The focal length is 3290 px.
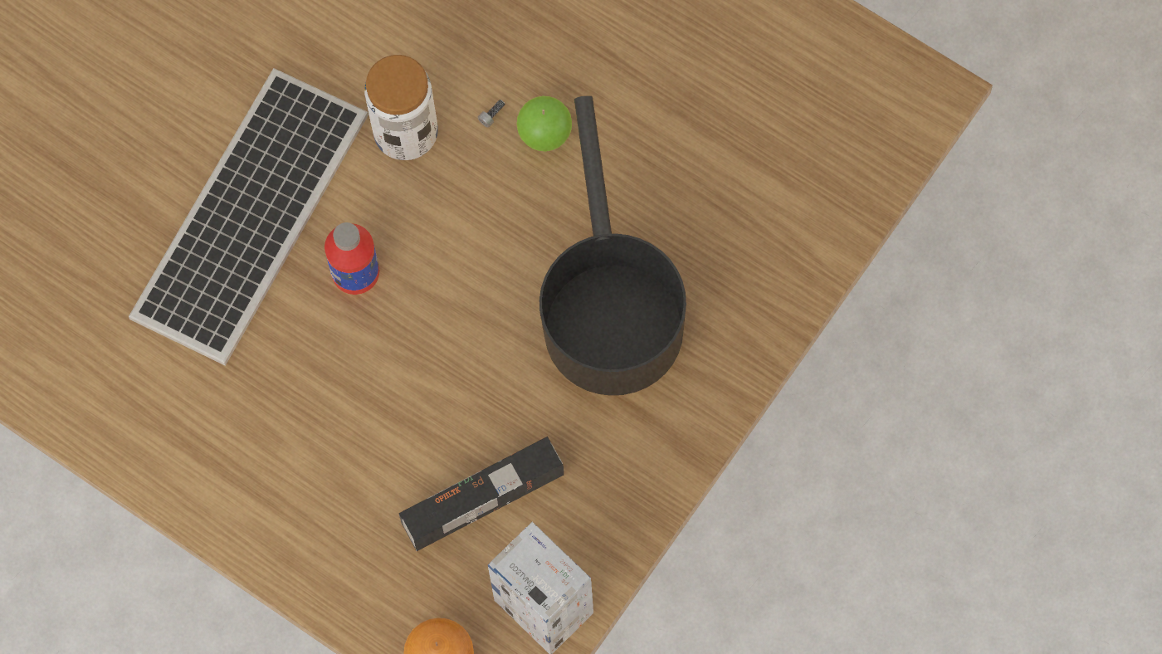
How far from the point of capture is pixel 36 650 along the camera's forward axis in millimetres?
4706

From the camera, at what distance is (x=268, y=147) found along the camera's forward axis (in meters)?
3.96

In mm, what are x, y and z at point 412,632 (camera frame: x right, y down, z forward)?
(-191, 345, 3716)

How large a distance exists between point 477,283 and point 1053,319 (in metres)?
1.24

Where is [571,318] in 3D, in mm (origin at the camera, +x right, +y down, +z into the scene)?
(-11, -10, 3886)

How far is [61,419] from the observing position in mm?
3863

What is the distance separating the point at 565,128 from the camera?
3.92 meters

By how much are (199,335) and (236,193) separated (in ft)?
0.60

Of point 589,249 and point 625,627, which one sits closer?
point 589,249

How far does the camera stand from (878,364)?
4.82 metres

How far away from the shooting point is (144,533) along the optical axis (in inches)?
187.42

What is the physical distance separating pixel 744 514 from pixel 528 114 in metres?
1.03

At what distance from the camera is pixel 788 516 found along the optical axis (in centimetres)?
474.7

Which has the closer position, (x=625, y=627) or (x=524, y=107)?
(x=524, y=107)

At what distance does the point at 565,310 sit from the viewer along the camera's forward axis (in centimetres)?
389.0

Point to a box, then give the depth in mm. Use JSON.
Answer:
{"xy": [481, 494], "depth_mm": 3775}

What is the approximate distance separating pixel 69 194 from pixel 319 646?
39.16 inches
